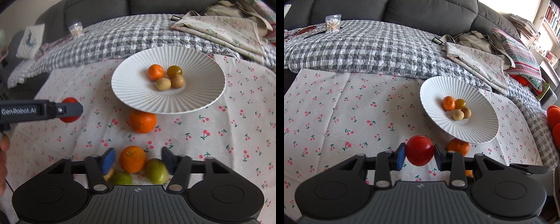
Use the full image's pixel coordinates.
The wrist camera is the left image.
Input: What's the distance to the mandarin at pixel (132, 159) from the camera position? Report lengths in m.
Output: 0.15 meters.
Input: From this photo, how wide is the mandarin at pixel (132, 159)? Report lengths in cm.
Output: 3 centimeters.
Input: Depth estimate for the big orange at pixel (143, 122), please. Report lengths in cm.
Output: 18 centimeters.
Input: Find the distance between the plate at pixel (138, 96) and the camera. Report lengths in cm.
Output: 22 centimeters.
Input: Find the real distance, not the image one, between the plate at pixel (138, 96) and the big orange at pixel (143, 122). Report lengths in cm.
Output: 5 centimeters.
